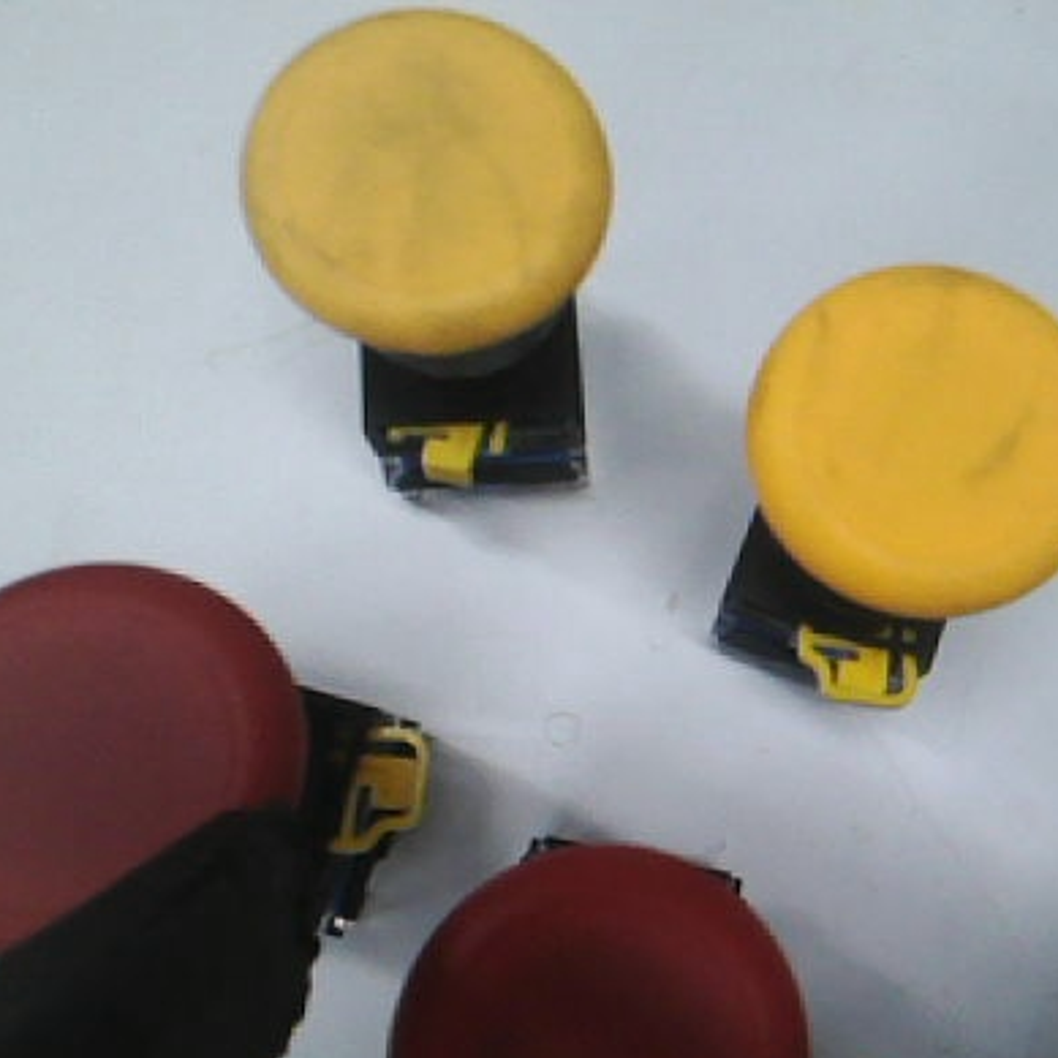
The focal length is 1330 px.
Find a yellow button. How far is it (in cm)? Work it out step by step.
Position in the image: (428, 164)
Edge pixels: (246, 182), (610, 182)
Span in the image = 610 - 246 = 364 px
Physical span ≈ 3.7 cm
Depth = focal length × physical span / span in the image = 1330 × 3.7 / 364 = 13.5 cm
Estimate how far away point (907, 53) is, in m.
0.228
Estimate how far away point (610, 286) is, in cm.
21.5
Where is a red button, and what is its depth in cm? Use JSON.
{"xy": [602, 1048], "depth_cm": 12.1}
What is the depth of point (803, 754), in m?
0.203
